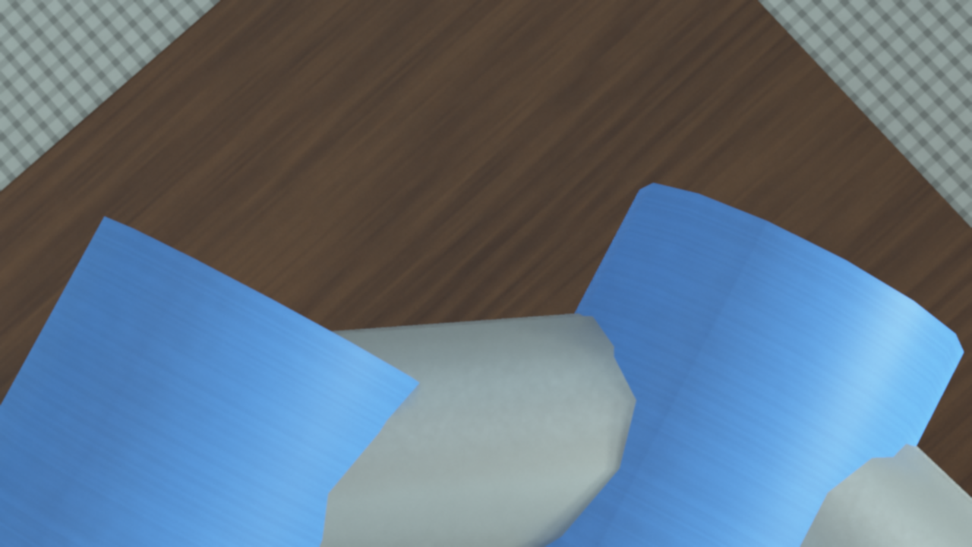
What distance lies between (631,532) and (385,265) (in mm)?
446

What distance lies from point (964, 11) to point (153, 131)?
30.47 inches

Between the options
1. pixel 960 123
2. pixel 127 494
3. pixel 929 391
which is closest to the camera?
pixel 127 494

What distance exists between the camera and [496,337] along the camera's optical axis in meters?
0.639

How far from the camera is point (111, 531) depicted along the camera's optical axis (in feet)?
1.923

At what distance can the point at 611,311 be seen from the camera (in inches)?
25.41

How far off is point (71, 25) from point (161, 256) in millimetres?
1144

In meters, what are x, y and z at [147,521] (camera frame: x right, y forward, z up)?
(-0.085, 0.586, -0.062)

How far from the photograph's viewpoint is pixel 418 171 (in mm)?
1055

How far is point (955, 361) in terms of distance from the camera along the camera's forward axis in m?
0.661

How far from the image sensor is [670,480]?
2.028 ft

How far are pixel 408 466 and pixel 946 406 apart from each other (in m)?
0.464

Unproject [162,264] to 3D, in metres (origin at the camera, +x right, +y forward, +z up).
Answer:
(-0.083, 0.599, 0.002)

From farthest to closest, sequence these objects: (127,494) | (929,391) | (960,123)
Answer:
(960,123) > (929,391) > (127,494)

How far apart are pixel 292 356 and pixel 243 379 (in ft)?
0.045

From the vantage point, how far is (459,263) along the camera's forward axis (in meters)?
1.047

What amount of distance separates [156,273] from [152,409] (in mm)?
35

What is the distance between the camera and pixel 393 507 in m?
0.611

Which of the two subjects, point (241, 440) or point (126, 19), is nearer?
point (241, 440)

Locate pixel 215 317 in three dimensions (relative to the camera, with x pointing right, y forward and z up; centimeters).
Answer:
(-6.8, 59.2, -1.1)

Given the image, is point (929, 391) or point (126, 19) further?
point (126, 19)

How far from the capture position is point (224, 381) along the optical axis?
589 mm
